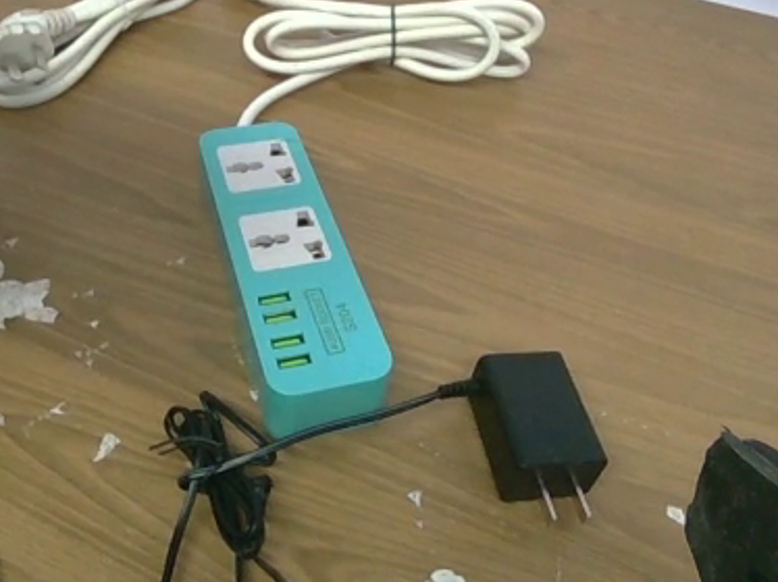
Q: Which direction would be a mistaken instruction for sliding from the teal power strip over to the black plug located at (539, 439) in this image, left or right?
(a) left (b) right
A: (a) left
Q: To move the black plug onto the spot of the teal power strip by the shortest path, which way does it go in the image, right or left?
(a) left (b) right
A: (a) left
